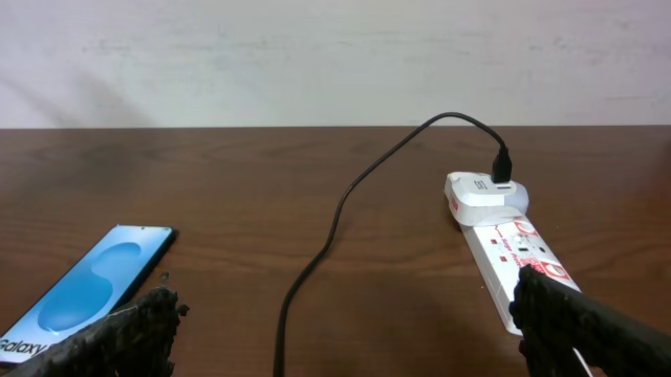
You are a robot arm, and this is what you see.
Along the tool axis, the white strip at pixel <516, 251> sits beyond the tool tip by 178 millimetres.
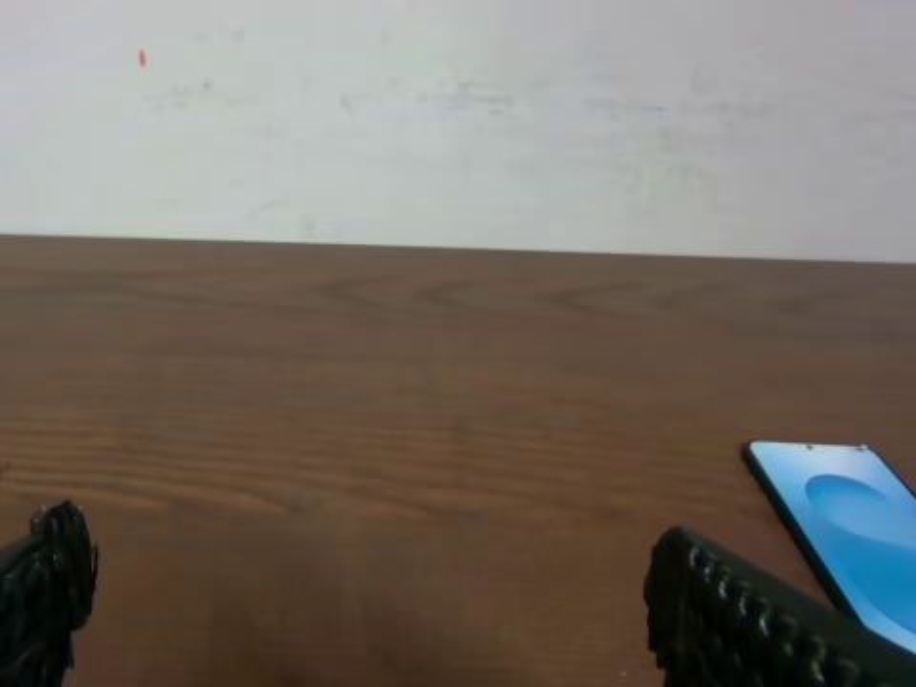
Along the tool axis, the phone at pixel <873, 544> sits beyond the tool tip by 157 millimetres.
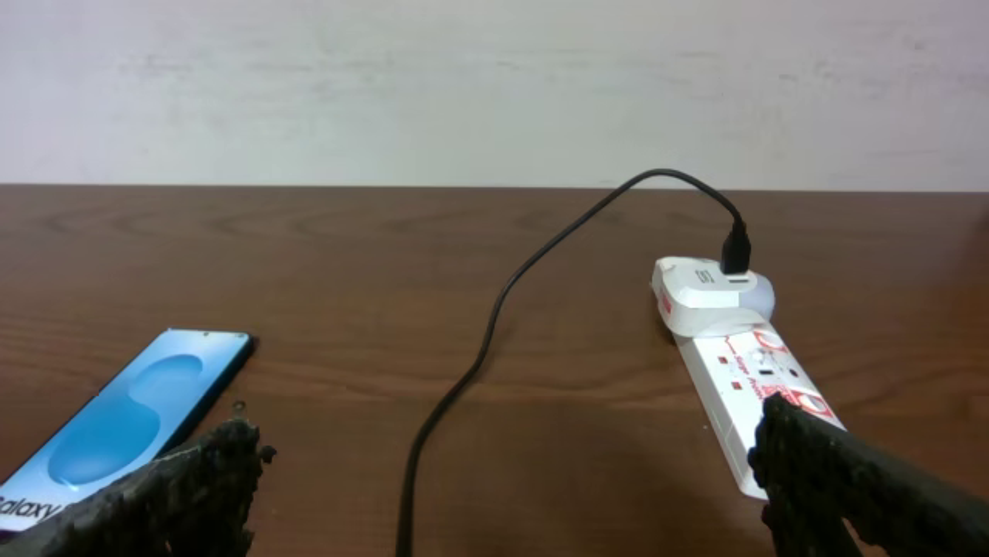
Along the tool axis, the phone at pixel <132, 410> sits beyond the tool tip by 167 millimetres.
